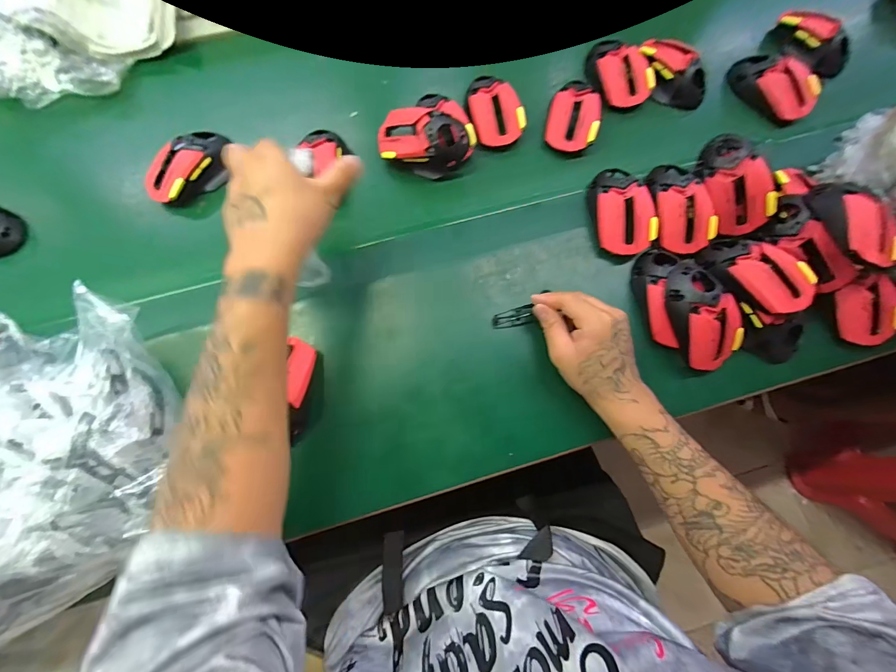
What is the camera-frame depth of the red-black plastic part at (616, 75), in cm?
52.4
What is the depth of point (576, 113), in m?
0.483
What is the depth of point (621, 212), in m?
0.444
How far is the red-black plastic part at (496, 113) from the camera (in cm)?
50.7
